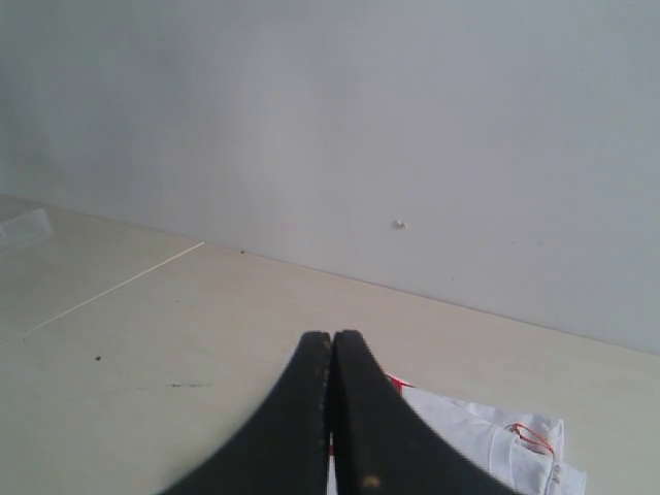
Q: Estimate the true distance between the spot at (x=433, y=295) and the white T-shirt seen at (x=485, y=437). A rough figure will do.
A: 13 in
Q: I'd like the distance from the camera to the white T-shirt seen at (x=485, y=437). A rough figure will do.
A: 21 in
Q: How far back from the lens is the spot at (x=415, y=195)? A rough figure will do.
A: 30 in
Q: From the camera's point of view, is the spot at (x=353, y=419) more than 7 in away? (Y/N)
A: N
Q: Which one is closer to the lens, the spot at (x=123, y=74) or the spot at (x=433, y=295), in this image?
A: The spot at (x=433, y=295)
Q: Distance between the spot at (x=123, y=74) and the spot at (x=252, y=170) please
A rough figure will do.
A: 14 in
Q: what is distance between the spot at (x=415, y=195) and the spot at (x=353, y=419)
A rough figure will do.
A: 28 in
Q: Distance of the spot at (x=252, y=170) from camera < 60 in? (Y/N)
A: Y
